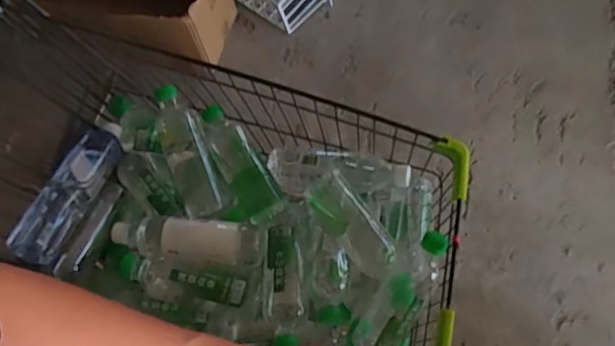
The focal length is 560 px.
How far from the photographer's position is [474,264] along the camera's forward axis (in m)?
1.41

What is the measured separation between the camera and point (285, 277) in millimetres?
798

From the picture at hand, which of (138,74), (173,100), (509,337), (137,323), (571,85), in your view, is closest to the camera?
(137,323)

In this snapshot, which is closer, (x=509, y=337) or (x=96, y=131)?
(x=96, y=131)

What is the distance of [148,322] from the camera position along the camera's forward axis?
44.0 cm

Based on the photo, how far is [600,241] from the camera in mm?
1436

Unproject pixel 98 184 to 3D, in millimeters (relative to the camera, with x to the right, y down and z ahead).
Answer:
(-313, 17, 837)

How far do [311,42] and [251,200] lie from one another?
893 mm

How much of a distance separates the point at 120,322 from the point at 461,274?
112.8 cm

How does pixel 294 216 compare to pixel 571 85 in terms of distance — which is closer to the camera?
pixel 294 216

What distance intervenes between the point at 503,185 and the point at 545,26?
0.49 m

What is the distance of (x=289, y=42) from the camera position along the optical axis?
1672mm

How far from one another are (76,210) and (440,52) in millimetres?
1170

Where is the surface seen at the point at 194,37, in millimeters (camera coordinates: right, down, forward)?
(-300, -360, 1478)

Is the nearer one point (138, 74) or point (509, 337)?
point (138, 74)

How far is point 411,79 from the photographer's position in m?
1.61

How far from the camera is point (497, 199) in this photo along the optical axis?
1.48 metres

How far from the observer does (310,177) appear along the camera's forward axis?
0.86m

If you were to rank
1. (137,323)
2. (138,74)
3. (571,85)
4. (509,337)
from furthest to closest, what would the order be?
1. (571,85)
2. (509,337)
3. (138,74)
4. (137,323)

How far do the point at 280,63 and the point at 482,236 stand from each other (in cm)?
76.7

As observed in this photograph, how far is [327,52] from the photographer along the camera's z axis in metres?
1.65

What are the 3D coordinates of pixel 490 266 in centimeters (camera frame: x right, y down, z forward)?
(45.7, 23.3, 139.2)

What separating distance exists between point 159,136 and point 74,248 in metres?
0.21
